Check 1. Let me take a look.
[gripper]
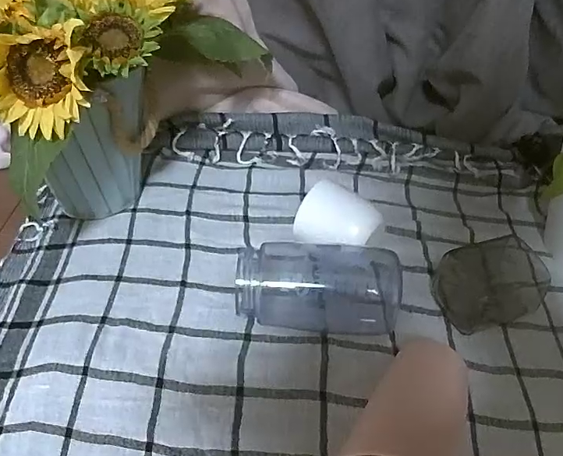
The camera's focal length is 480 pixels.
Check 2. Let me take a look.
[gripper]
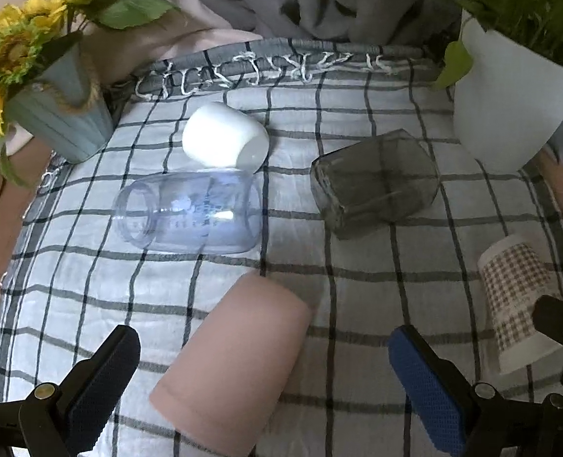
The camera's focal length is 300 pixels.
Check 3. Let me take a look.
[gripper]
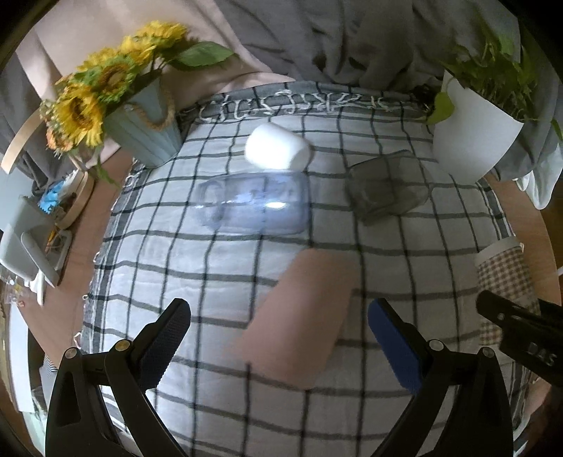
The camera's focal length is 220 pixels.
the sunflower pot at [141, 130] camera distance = 27.2 cm
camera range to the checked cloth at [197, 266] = 25.2 cm
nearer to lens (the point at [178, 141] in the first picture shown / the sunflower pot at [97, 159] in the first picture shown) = the sunflower pot at [97, 159] in the first picture shown
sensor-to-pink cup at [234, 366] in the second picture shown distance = 15.7 cm
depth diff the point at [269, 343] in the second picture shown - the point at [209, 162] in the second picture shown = -10.7 cm
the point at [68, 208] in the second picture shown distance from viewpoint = 33.0 cm
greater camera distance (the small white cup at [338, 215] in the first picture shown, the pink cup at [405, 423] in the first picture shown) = the small white cup
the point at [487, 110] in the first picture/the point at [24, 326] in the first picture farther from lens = the point at [487, 110] in the first picture
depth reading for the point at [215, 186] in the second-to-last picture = 22.2 cm
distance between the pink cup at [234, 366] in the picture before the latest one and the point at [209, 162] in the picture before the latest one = 18.8 cm
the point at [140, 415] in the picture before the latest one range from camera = 19.6 cm
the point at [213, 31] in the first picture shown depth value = 47.5 cm
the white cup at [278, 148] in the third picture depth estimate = 24.6 cm
